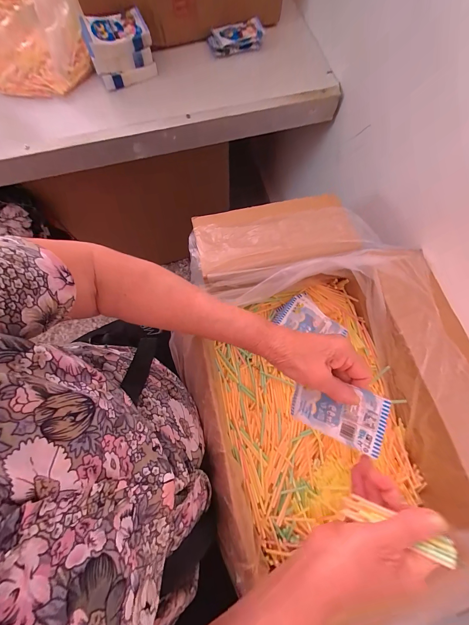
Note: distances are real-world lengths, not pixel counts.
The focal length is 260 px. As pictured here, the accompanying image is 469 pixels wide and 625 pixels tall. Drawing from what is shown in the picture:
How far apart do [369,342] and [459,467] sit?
19.1 cm

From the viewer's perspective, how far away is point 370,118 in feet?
2.581

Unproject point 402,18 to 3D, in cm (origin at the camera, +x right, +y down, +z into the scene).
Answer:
(37.4, -65.4, 58.4)

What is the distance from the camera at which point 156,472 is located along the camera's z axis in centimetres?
23.7

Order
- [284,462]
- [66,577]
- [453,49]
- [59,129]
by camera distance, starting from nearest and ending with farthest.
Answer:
1. [66,577]
2. [284,462]
3. [59,129]
4. [453,49]

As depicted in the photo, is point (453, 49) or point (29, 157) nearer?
point (29, 157)

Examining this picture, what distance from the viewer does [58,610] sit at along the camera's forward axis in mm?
149

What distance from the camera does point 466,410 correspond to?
0.329 meters

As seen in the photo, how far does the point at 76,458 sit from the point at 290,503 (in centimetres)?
30.3

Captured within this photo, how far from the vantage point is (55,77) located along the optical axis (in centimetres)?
45.9

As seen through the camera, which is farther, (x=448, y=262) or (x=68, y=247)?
(x=448, y=262)

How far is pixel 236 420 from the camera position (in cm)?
40.2

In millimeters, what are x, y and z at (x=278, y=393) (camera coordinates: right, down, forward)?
(74, 136, 439)

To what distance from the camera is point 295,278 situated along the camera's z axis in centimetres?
37.1

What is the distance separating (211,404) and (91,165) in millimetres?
478

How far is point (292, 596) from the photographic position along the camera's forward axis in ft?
0.734

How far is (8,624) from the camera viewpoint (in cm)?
13.0

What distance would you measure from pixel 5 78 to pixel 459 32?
3.259 ft

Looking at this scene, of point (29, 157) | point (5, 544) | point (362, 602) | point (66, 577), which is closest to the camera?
point (5, 544)

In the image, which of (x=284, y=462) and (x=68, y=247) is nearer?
(x=68, y=247)

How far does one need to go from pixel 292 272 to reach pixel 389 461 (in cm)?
33.4

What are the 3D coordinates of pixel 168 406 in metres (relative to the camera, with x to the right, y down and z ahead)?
(-0.078, 0.111, 0.308)

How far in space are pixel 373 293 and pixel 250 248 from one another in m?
0.179
